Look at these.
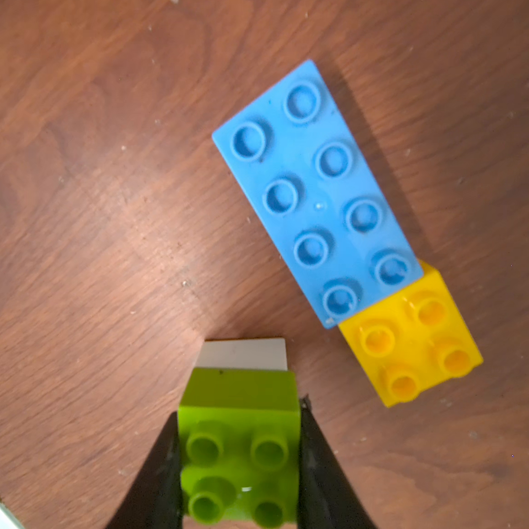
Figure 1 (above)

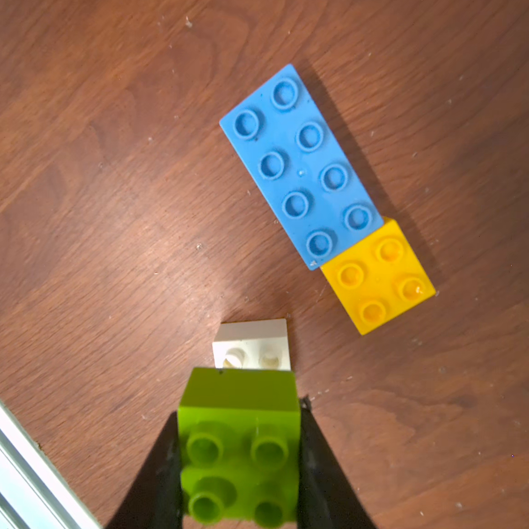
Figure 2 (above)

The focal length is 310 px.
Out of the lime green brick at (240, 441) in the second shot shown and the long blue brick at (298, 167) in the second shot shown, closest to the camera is the lime green brick.
